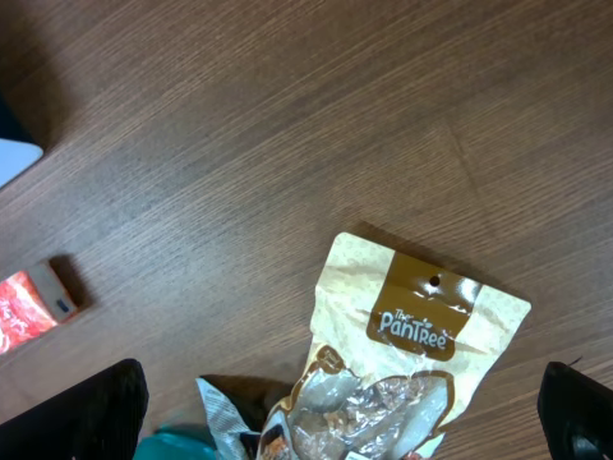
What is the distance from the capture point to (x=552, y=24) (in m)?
0.253

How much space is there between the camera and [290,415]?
327 millimetres

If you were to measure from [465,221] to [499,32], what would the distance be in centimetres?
12.8

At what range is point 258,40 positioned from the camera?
293 mm

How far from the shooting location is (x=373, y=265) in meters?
0.290

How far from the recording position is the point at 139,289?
1.173ft

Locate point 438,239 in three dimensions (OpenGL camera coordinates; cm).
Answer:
(9.8, -0.7, -29.8)

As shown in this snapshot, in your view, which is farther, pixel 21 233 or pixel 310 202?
pixel 21 233

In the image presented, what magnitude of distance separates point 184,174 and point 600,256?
12.33 inches

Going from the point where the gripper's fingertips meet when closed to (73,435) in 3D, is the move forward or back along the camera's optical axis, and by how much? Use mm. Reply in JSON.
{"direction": "back", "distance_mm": 20}

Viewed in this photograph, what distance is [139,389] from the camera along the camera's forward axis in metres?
0.098

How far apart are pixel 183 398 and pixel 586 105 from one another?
39.1 centimetres

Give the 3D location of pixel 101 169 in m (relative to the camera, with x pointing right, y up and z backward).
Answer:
(-0.160, 0.048, -0.339)

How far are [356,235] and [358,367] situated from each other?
9.7 cm

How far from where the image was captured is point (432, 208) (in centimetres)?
29.4

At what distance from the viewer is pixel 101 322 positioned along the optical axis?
37.2cm

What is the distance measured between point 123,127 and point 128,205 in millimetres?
60

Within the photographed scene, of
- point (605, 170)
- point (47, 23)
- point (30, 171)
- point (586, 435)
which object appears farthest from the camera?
point (30, 171)

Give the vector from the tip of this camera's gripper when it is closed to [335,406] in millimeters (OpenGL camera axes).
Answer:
(15, -102, -224)

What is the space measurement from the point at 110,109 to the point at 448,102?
25.1 cm

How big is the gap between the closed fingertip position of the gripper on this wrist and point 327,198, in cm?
22.1

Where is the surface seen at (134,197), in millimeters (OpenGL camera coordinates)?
(-134, 26, -339)

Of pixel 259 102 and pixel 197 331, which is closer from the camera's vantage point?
pixel 259 102

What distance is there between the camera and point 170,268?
347mm

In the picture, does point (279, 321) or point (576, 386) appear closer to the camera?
point (576, 386)

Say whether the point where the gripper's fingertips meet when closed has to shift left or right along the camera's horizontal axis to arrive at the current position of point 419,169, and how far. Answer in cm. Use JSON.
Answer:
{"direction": "right", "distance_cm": 7.3}

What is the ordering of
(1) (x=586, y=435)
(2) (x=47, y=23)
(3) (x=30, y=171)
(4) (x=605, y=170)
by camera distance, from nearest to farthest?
(1) (x=586, y=435) → (4) (x=605, y=170) → (2) (x=47, y=23) → (3) (x=30, y=171)
